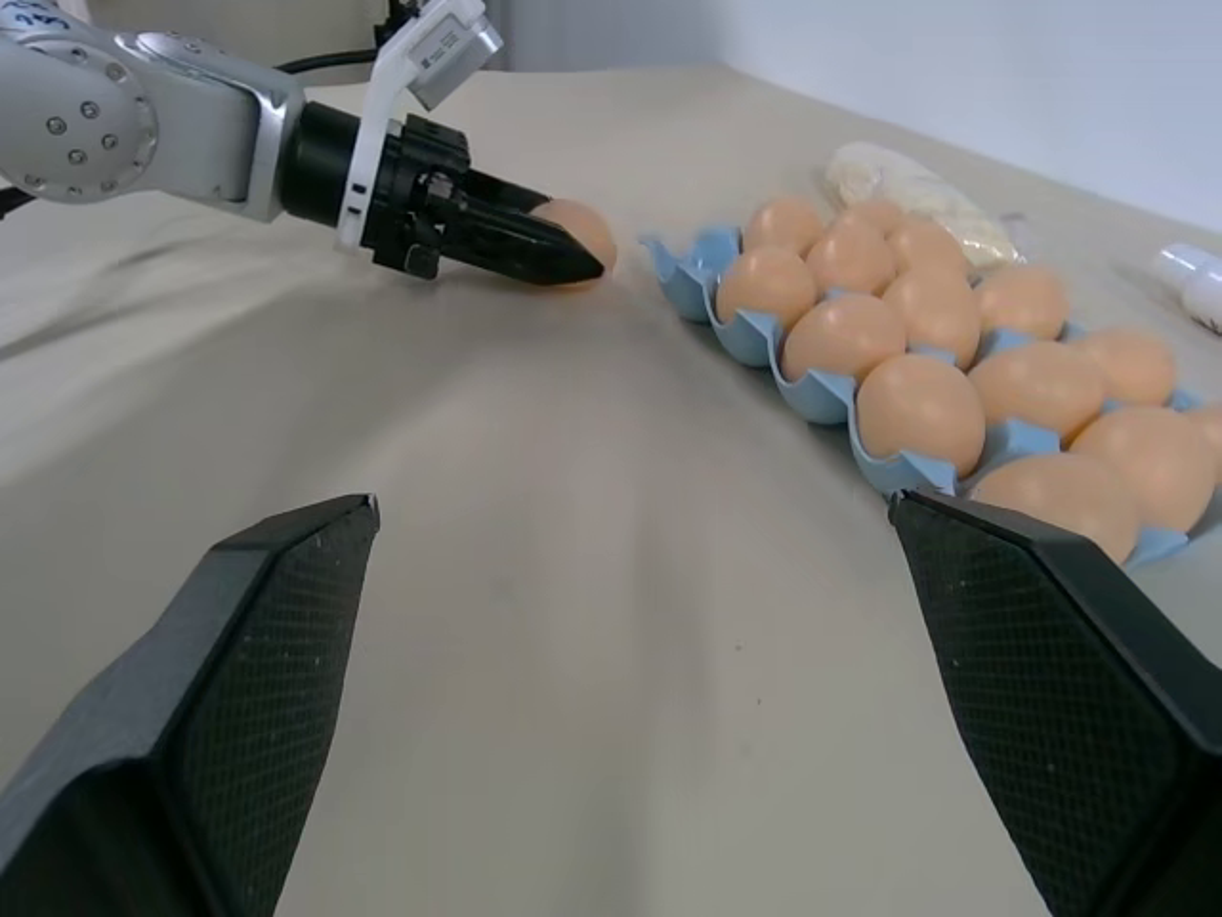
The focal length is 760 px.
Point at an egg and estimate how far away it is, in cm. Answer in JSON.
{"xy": [919, 405], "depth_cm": 27.4}
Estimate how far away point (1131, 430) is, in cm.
26.5
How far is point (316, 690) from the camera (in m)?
0.080
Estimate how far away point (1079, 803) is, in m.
0.066
